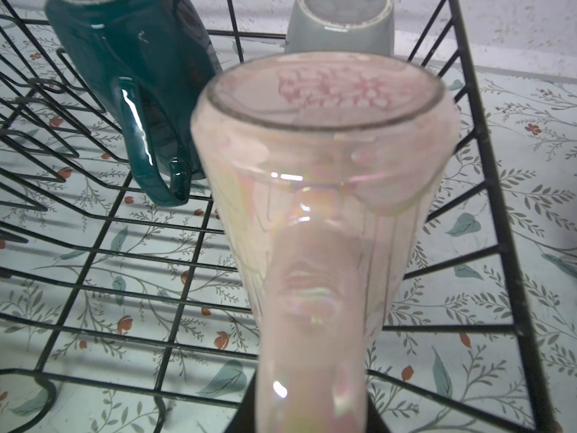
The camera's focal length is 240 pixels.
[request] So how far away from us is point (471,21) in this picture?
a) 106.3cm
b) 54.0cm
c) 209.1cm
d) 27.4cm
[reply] d)
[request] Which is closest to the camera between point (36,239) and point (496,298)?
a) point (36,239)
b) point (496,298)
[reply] b)
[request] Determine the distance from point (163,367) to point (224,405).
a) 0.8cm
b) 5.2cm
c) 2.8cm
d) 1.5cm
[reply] b)
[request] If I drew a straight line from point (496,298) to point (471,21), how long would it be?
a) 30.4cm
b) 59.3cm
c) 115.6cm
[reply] a)
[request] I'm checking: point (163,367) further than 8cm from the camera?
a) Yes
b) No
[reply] a)
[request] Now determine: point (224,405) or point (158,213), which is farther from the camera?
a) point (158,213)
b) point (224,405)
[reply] a)
